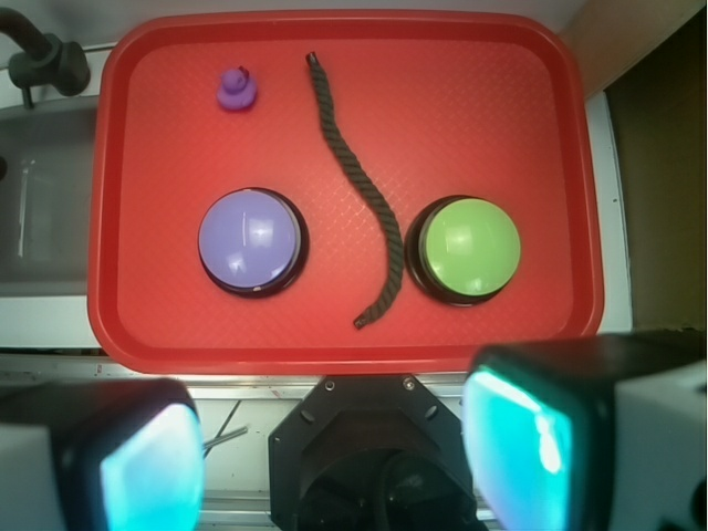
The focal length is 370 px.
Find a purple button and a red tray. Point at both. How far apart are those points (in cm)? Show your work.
Purple button: at (251, 240), depth ≈ 28.1 cm
Red tray: at (532, 111), depth ≈ 31.7 cm
Gap across the image ≈ 27.0 cm
Depth gap = 31.7 - 28.1 = 3.6 cm
Total distance = √(gap across the image² + depth gap²) = √(27.0² + 3.6²) = 27.2 cm
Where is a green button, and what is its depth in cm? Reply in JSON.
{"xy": [467, 247], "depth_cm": 28.0}
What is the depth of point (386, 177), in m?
0.309
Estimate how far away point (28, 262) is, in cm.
33.4
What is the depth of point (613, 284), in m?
0.321
